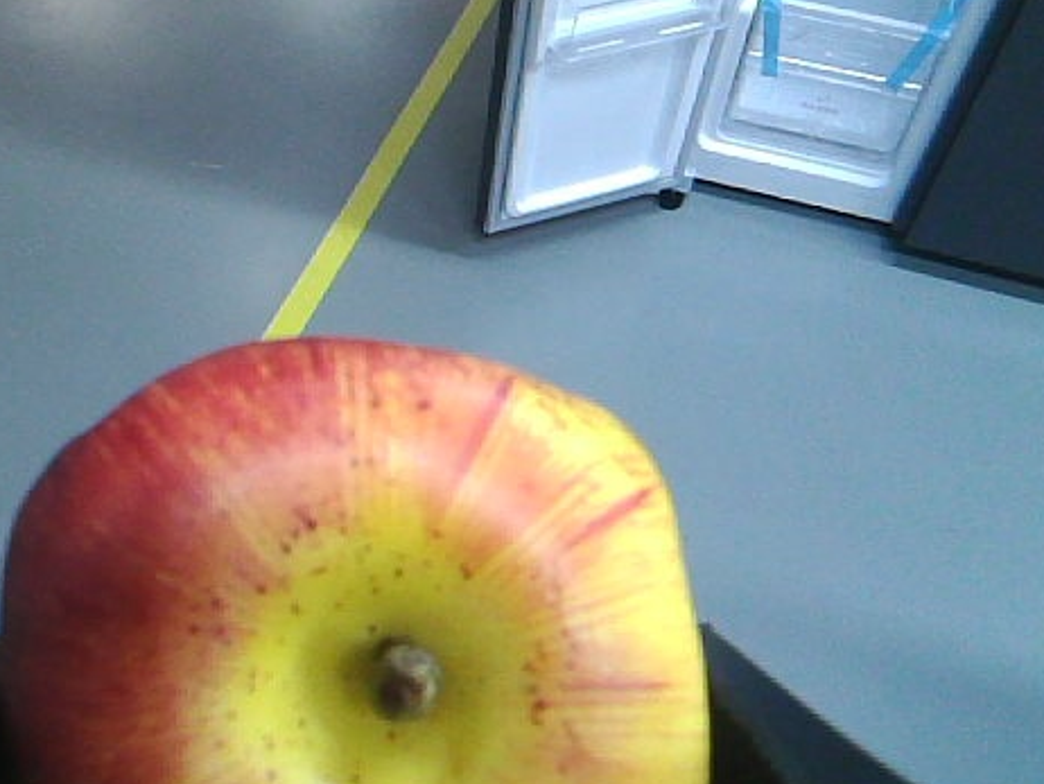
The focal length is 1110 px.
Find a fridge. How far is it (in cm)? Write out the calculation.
Position in the image: (771, 53)
Edge pixels: (496, 72), (966, 72)
Apparent size = 966 - 496 = 470 px
Physical size: about 73.1 cm
Distance = focal length * physical size / apparent size = 1110 * 73.1 / 470 = 172.6 cm
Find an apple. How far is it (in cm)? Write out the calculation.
Position in the image: (351, 658)
Edge pixels: (1, 667), (703, 667)
Apparent size = 703 - 1 = 702 px
Physical size: about 6.4 cm
Distance = focal length * physical size / apparent size = 1110 * 6.4 / 702 = 10.1 cm
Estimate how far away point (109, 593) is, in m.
0.098
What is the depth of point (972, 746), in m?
1.351
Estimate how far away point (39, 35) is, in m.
2.337
